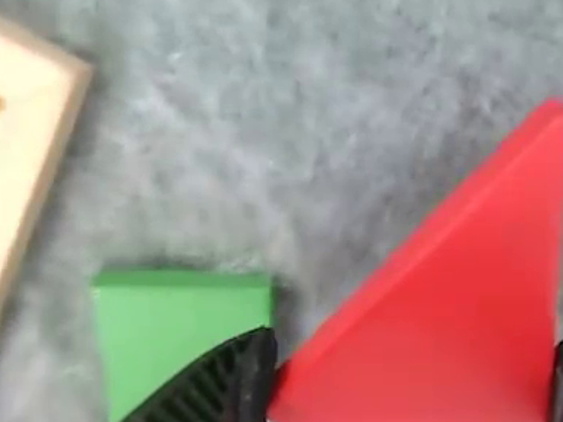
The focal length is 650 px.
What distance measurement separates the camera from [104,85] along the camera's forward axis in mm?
127

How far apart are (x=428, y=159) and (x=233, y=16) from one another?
0.044 metres

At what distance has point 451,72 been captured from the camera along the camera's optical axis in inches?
4.69

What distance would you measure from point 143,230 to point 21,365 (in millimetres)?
44

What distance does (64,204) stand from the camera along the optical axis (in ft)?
0.447

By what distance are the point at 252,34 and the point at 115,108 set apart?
30mm

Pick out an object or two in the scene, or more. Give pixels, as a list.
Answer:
- red triangle [456, 319]

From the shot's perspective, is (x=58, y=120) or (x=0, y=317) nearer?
(x=58, y=120)

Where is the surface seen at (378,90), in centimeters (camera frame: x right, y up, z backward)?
(1.8, 2.2, -12.2)

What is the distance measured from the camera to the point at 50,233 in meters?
0.139

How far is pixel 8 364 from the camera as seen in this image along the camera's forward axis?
0.151 metres

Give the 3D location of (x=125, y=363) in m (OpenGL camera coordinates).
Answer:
(-0.032, -0.032, -0.140)

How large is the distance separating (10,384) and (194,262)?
0.053 m

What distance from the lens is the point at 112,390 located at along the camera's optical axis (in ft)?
0.468

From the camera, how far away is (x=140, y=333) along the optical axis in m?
0.137

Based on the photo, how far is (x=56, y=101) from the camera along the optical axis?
120 millimetres
